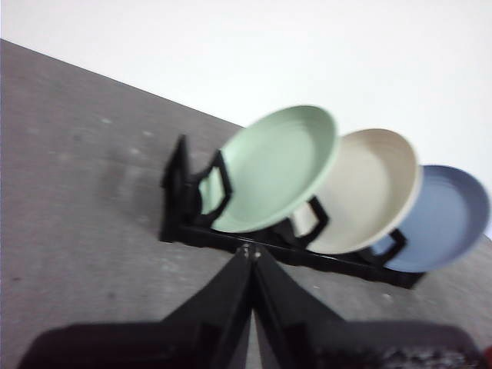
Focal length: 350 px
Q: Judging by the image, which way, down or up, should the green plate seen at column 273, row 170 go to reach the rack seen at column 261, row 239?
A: down
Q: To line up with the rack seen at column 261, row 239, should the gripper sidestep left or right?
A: right
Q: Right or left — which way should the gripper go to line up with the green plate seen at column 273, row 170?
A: right
